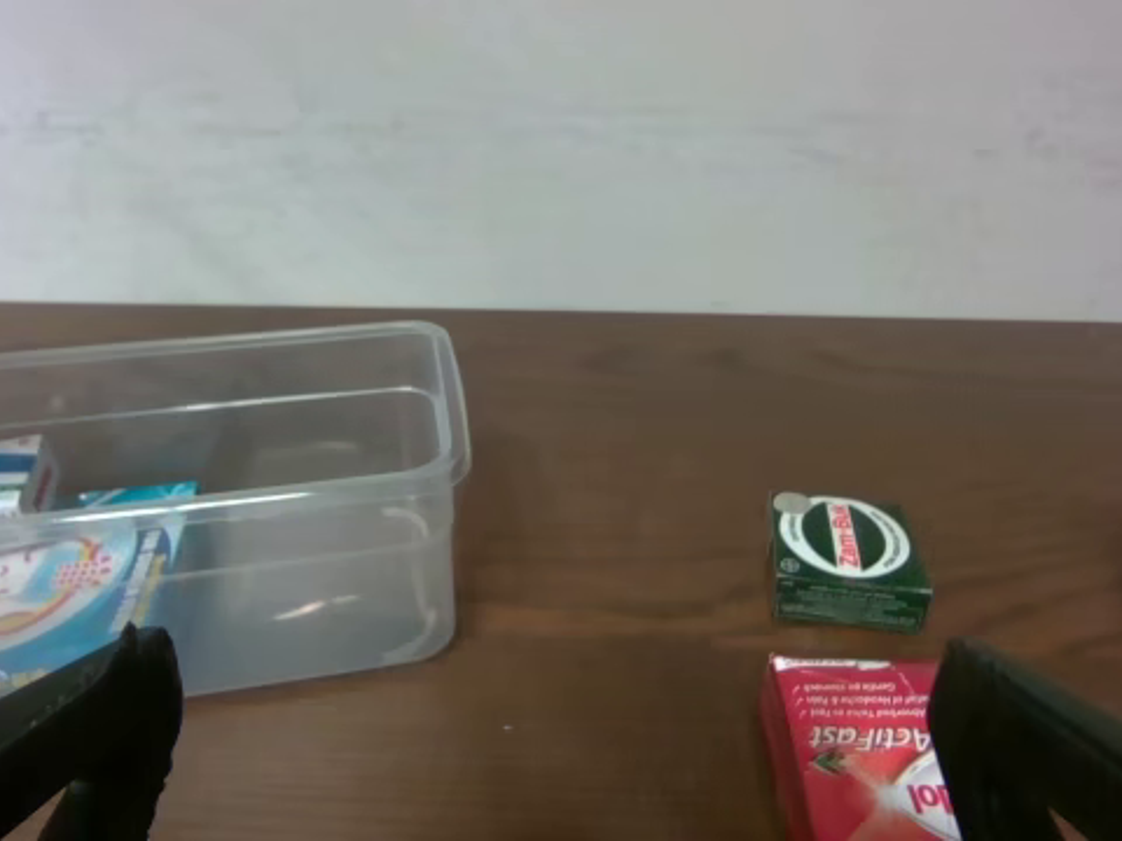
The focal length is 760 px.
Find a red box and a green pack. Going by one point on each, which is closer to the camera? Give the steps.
Red box: pixel (859, 783), depth ~ 22.4 cm
Green pack: pixel (849, 571), depth ~ 31.6 cm
Compare the depths: 22.4 < 31.6
Closer: red box
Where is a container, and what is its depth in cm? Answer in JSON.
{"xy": [305, 419], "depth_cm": 31.1}
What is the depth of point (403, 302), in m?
0.61
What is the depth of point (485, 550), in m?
0.37
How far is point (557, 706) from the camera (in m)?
0.29
